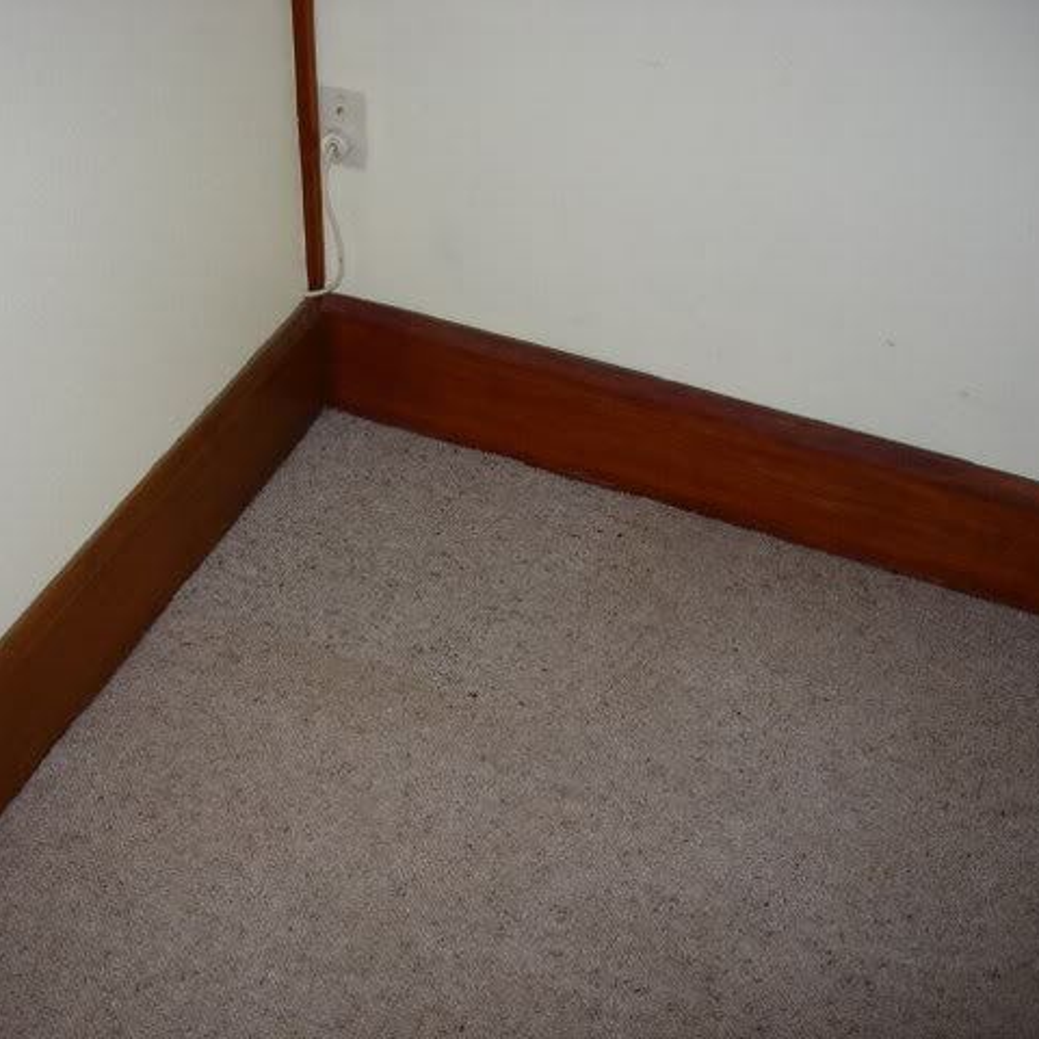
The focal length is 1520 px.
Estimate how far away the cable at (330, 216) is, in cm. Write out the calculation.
Edge pixels: (340, 137), (323, 297)
Real span ~ 22.4 cm
Apparent span = sqrt((340 - 323)**2 + (297 - 137)**2) = 161 px
Distance from the camera = focal length * real span / apparent span = 1520 * 22.4 / 161 = 211.5 cm
